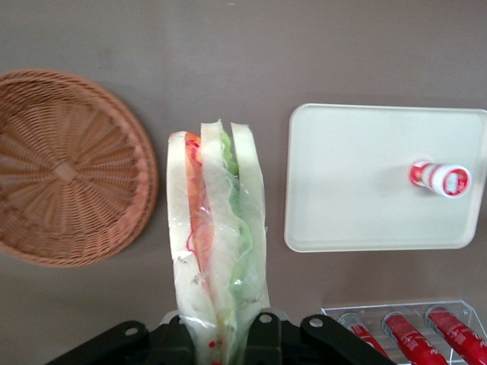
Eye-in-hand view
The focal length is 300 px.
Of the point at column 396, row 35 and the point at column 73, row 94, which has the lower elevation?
point at column 396, row 35
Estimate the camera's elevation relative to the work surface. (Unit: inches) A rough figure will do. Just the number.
20
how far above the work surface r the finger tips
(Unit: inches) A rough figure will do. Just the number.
14
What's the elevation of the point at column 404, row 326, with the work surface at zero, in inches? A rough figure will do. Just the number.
2
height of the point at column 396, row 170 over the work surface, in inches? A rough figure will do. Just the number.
0
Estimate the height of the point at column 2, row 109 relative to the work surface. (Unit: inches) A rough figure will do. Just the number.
1
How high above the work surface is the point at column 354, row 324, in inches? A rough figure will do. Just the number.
1
